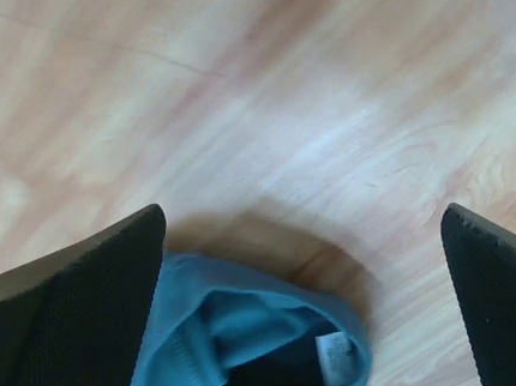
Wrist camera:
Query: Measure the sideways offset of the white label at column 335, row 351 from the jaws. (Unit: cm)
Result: Right: 1.4 cm.
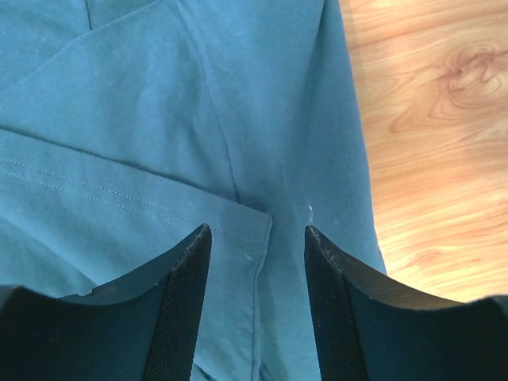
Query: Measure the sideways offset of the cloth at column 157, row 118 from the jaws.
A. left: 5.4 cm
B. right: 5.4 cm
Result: A
